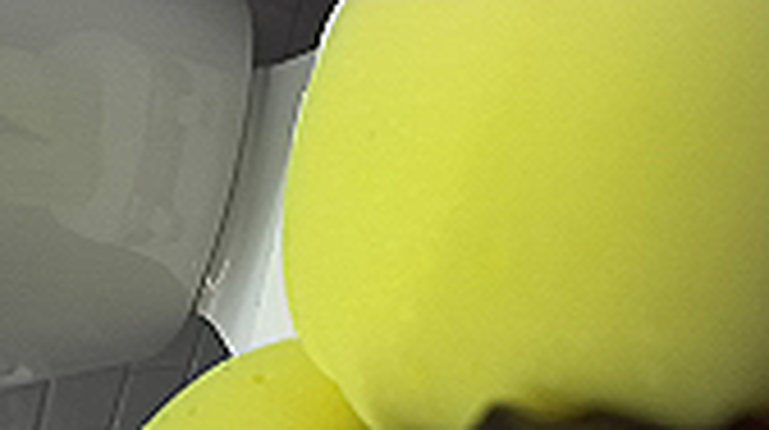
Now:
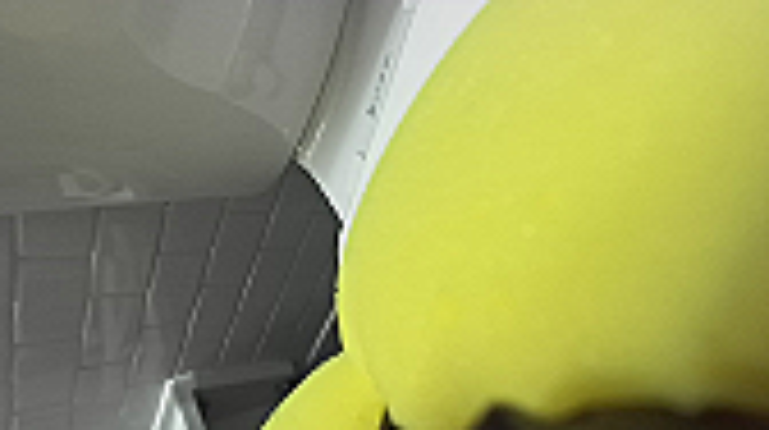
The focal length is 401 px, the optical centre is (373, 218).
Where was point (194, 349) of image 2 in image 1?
out of view
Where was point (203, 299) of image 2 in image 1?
out of view
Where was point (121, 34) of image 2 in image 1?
out of view
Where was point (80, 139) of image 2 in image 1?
out of view
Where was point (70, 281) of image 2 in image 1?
out of view
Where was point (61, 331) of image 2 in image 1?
out of view
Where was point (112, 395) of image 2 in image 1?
out of view
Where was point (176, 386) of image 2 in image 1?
out of view
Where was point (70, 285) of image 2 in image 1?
out of view
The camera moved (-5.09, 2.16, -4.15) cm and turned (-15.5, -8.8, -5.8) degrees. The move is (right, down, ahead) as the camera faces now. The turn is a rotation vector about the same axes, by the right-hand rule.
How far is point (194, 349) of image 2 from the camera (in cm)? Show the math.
Same point in image 1: out of view, so can't triangulate
Depth by eye ≈ 76.8 cm
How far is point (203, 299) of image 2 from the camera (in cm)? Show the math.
Same point in image 1: out of view, so can't triangulate
Depth by eye ≈ 70.1 cm
